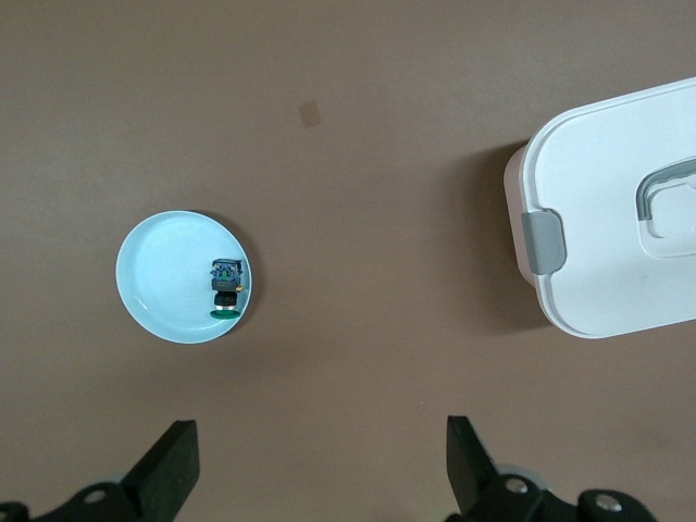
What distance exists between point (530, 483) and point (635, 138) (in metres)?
0.409

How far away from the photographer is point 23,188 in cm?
56.2

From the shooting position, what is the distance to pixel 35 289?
0.588m

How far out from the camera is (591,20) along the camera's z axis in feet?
1.700

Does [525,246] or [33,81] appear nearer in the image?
[525,246]

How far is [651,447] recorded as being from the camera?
0.626 metres

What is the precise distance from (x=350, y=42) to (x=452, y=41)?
128 millimetres

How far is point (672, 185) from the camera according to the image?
405 mm

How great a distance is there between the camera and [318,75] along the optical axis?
53.3cm

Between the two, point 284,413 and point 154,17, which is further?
point 284,413

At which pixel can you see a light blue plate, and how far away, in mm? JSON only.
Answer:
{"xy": [163, 273], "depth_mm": 579}

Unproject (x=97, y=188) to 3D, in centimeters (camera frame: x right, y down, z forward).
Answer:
(-34.2, -10.3, 56.1)

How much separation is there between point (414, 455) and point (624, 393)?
0.320 metres

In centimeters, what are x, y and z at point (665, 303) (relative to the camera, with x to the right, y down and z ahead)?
(32.0, 3.9, 42.6)

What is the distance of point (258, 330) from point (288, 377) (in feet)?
0.273

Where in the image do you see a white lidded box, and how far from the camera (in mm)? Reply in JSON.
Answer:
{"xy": [610, 216], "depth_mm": 411}

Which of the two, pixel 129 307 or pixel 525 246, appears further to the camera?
pixel 129 307

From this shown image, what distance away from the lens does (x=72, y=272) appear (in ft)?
1.913

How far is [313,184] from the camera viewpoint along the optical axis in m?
0.558
